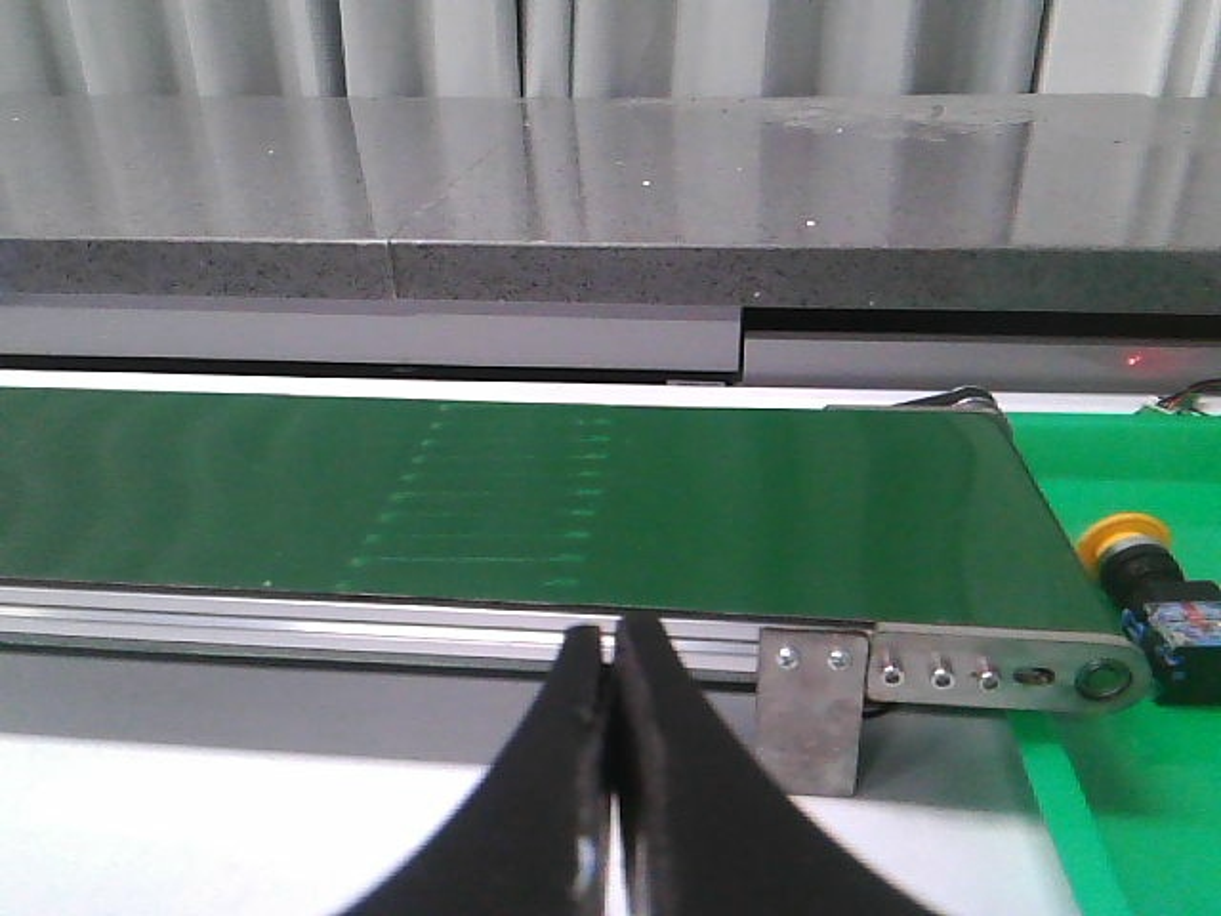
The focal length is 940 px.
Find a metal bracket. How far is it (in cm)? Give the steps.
Location: (811, 668)
Edges: (756, 709), (860, 713)
Apparent size = √((860 - 756)² + (713 - 709)²) = 104 px
Real size ≈ 3.3 cm
Depth = focal length × real size / apparent size = 940 × 3.3 / 104 = 29.8 cm
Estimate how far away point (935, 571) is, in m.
0.313
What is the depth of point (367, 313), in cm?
62.1
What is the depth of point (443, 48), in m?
1.162
